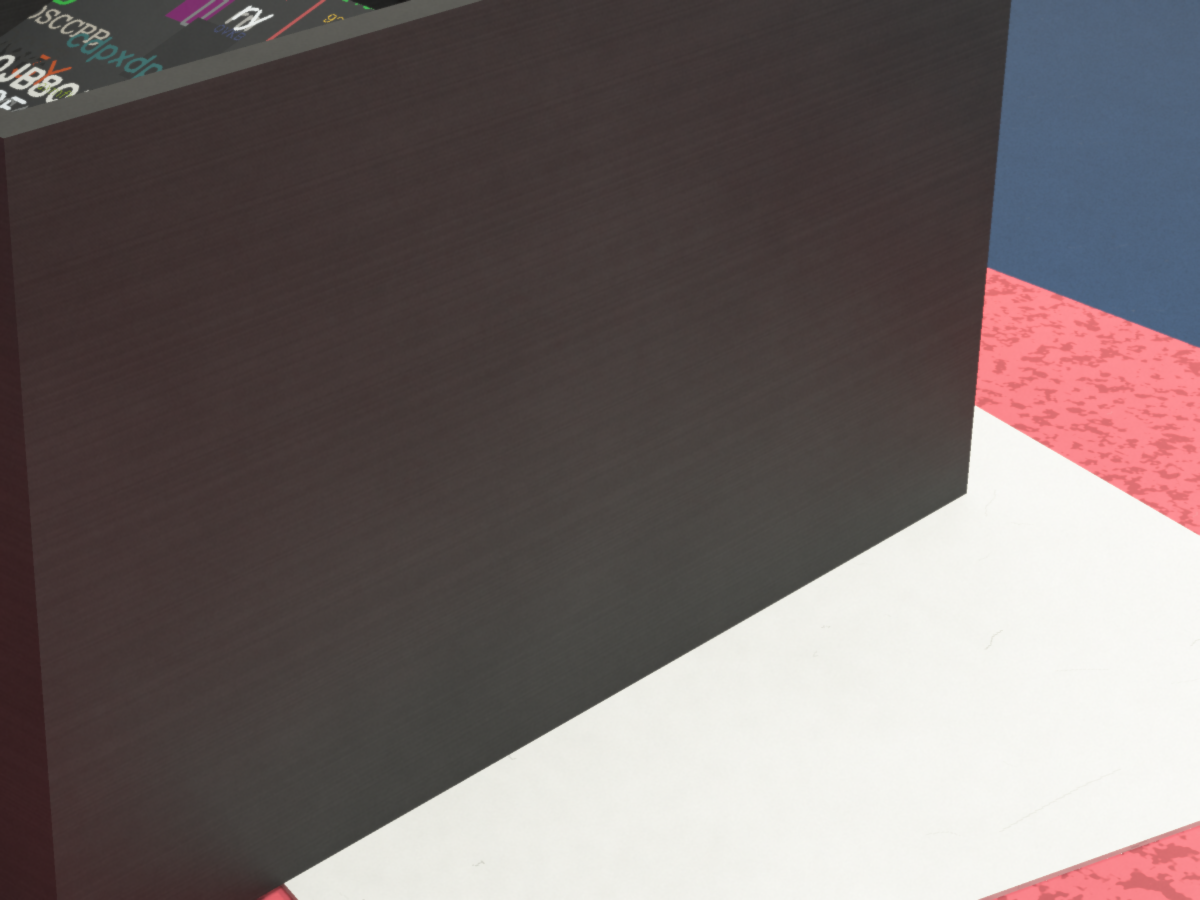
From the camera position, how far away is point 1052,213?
3.25 metres

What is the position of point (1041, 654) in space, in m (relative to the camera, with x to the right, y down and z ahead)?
(0.103, 0.048, 0.648)

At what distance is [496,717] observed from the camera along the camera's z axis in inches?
23.38

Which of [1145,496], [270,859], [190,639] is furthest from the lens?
[1145,496]

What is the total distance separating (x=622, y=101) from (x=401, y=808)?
0.502 feet

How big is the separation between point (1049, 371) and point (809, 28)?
0.732ft

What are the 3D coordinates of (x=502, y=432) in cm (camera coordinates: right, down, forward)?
(-2.0, -0.4, 56.6)

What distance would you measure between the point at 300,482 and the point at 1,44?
16.8 cm

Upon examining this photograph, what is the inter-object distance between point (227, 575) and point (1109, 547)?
0.27 m

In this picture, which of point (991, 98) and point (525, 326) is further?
point (991, 98)

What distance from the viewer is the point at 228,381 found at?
0.50 metres

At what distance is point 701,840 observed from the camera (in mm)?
573

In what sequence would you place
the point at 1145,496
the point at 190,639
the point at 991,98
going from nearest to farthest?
the point at 190,639
the point at 991,98
the point at 1145,496

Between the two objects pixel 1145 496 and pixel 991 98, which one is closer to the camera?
pixel 991 98

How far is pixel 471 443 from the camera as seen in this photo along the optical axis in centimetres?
55.9

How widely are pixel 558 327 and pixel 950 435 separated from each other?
0.562 ft

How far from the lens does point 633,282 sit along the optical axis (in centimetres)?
58.5

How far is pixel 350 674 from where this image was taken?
0.55m

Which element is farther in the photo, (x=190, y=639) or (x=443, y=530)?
(x=443, y=530)

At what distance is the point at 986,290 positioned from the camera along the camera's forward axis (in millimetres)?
858

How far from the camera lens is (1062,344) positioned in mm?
820

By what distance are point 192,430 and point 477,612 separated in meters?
0.10

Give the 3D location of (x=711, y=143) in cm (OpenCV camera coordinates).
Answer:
(2.4, -6.5, 59.2)
